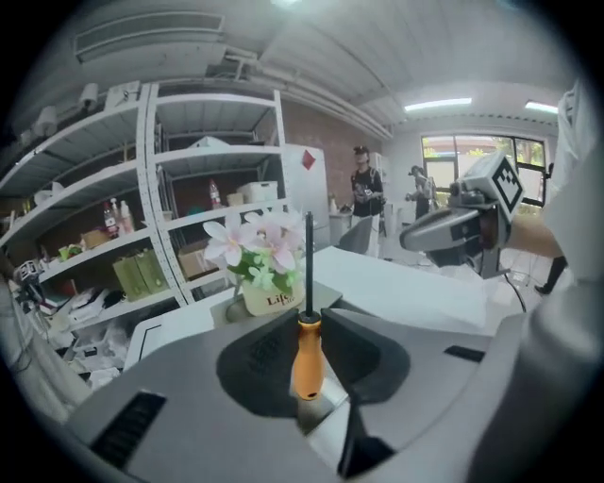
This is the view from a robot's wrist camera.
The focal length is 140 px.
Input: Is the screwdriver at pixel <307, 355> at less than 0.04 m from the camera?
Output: nope
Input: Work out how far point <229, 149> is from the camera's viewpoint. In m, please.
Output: 0.8 m
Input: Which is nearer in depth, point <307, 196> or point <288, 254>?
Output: point <288, 254>
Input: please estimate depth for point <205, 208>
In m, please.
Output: 1.3 m
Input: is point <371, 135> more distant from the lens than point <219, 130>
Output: yep
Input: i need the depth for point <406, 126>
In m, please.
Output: 2.6 m
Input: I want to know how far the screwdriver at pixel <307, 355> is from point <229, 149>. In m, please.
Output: 1.1 m
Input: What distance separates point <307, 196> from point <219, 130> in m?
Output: 1.2 m
